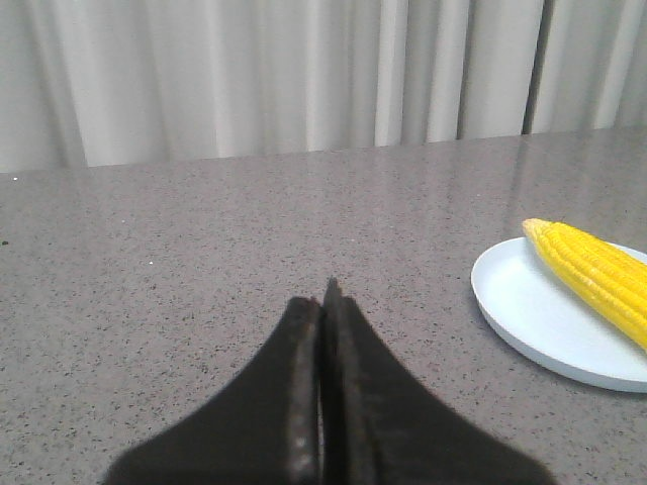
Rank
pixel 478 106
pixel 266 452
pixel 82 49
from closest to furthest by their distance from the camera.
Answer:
pixel 266 452 → pixel 82 49 → pixel 478 106

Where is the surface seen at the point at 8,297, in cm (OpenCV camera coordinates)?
(-27.3, 6.7, 43.2)

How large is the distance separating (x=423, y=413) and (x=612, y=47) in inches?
34.75

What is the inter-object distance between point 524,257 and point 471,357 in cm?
14.6

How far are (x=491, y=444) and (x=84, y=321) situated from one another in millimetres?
403

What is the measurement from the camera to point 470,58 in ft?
2.50

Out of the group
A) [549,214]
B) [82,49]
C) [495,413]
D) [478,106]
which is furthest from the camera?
[478,106]

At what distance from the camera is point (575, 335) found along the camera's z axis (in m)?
0.38

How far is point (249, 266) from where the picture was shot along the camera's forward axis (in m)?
0.47

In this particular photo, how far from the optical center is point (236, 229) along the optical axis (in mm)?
538

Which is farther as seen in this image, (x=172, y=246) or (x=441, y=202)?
(x=441, y=202)

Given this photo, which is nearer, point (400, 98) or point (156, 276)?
point (156, 276)

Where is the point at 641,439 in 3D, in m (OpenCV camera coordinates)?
(0.189, 0.131, 0.297)

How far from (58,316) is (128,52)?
396mm

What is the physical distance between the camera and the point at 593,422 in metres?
0.31

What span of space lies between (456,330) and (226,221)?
0.931ft

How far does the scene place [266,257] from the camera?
0.49 meters

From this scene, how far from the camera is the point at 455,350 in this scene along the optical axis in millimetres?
367

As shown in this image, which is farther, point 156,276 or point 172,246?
point 172,246

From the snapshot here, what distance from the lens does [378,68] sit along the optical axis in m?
0.74

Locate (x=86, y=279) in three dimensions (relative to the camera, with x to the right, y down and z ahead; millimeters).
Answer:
(-217, 54, 456)

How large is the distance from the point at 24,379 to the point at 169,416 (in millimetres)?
115

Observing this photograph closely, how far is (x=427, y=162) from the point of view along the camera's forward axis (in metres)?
0.72
